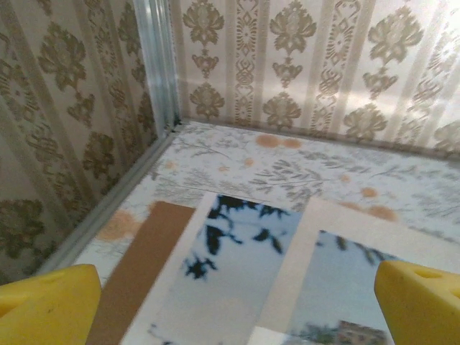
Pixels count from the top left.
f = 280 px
<question>Is the plain brown board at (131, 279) positioned less than 100 mm from the arm's fingertips? Reply YES or NO.</question>
<answer>NO</answer>
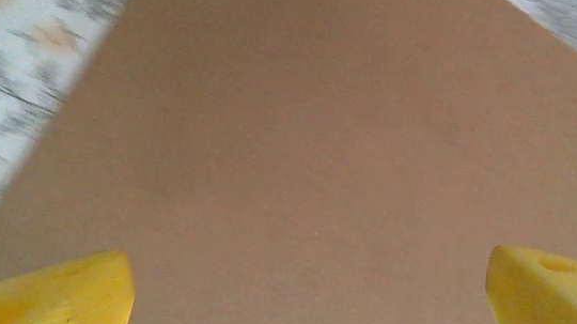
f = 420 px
<question>Is the brown backing board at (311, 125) positioned less than 300 mm from the arm's fingertips? Reply YES or NO.</question>
<answer>YES</answer>
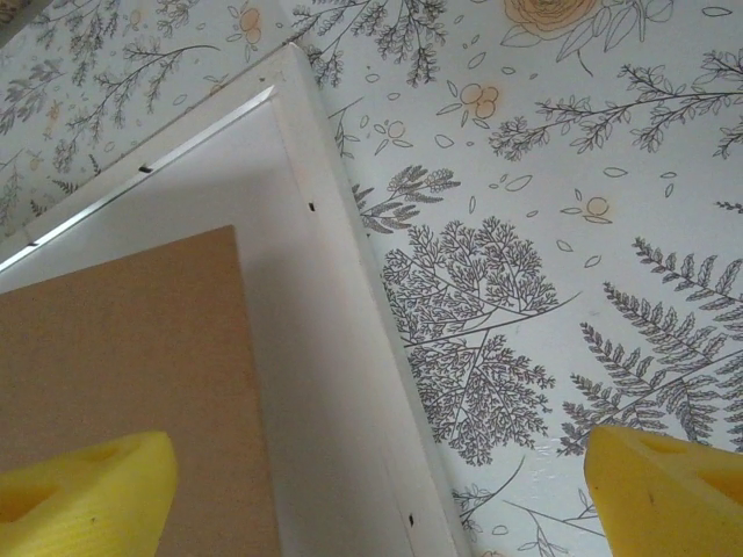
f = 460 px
<question>Is the brown board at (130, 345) positioned less than 400 mm from the arm's fingertips? Reply YES or NO.</question>
<answer>YES</answer>
